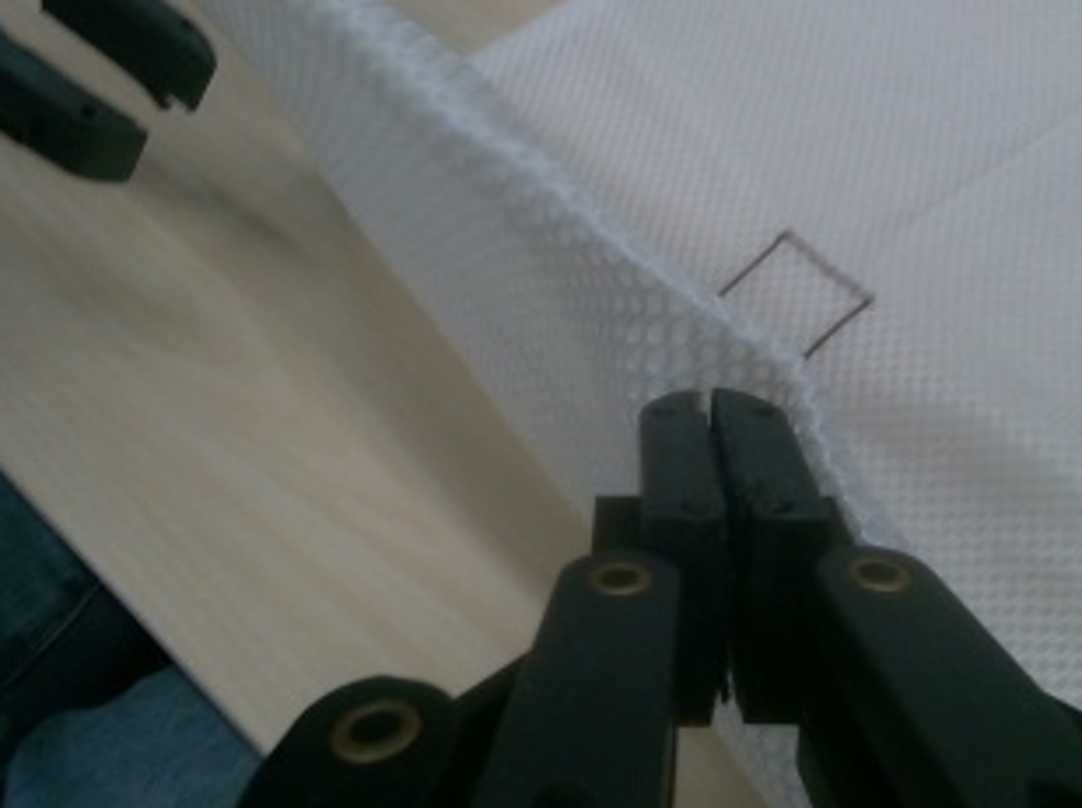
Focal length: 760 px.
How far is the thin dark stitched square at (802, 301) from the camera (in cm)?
22.3
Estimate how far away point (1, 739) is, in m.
0.249
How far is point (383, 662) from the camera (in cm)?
18.3
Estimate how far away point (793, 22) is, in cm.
26.5
